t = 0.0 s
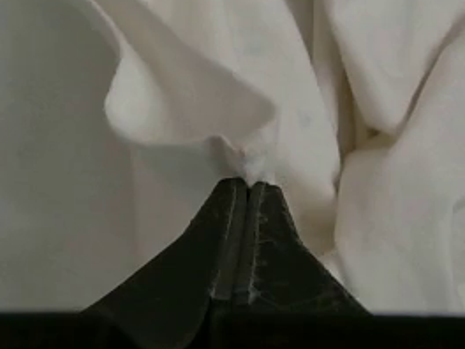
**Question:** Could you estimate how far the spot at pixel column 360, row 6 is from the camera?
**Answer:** 0.274 m.

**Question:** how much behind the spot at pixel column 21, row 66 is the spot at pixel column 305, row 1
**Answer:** 0.048 m.

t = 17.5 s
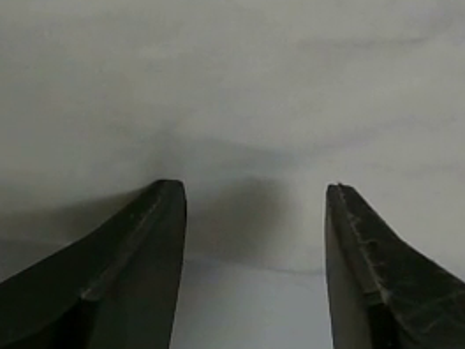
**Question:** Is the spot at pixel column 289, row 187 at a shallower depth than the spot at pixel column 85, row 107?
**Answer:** Nope.

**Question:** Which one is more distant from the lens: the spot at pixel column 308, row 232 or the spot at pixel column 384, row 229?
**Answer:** The spot at pixel column 308, row 232.

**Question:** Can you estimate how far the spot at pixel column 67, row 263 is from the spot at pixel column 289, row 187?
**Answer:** 0.078 m.

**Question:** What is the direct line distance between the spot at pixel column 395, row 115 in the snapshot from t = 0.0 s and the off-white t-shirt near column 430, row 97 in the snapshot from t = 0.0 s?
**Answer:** 0.021 m.

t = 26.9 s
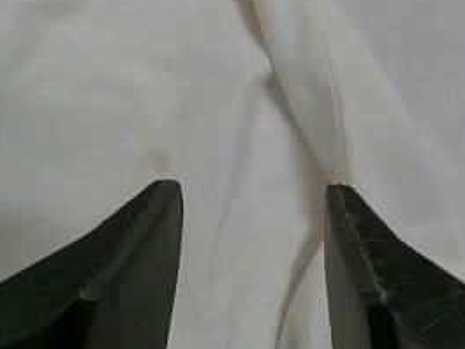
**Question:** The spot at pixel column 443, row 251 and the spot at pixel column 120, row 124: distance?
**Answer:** 0.215 m.

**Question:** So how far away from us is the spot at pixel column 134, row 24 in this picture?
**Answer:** 0.241 m.

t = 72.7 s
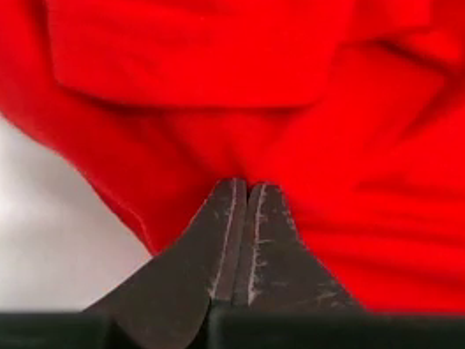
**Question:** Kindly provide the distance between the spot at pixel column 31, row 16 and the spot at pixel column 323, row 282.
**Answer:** 0.113 m.

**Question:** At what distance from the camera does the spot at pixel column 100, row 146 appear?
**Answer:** 0.172 m.

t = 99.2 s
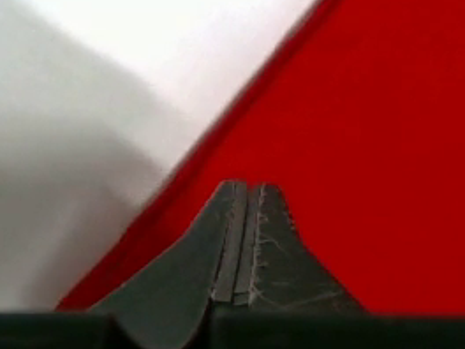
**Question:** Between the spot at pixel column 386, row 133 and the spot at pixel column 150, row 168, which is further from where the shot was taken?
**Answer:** The spot at pixel column 386, row 133.

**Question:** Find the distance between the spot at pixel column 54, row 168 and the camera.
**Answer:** 0.172 m.

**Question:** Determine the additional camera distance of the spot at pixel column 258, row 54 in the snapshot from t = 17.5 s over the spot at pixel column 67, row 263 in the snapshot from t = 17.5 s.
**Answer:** 0.049 m.

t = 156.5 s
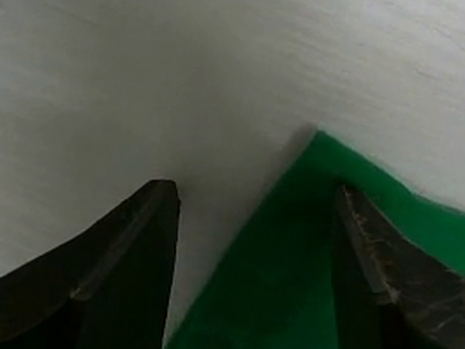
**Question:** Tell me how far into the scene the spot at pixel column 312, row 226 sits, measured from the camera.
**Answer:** 0.157 m.

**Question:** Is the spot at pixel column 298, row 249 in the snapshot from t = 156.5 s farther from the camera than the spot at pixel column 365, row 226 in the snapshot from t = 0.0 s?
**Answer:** Nope.

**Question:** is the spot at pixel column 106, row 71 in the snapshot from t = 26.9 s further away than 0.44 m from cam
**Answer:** Nope.

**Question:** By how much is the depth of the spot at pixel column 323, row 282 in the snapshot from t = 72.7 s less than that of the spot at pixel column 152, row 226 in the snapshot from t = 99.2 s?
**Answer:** 0.099 m.

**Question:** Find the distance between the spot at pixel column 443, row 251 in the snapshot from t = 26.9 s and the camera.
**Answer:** 0.381 m.

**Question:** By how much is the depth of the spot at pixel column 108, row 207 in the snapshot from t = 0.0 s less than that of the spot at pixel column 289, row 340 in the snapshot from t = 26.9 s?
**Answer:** 0.044 m.

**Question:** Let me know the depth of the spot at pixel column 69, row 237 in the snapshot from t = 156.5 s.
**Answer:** 0.159 m.

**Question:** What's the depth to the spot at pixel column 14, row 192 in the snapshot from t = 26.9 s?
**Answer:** 0.226 m.

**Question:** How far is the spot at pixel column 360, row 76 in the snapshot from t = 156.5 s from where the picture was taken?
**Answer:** 0.143 m.

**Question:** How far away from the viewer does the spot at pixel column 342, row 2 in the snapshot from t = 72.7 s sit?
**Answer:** 0.188 m.

